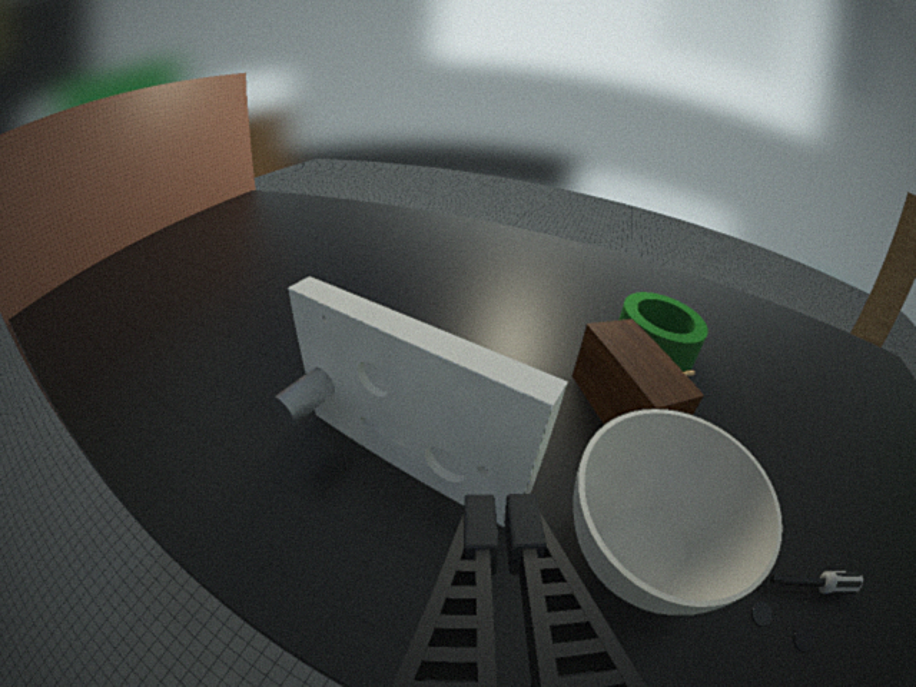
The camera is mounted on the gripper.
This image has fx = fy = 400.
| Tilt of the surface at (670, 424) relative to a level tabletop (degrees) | 84 |
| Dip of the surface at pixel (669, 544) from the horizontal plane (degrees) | 0 |
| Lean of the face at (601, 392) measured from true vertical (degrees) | 0 |
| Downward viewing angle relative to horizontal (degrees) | 36 |
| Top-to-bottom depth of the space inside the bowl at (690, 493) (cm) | 7 |
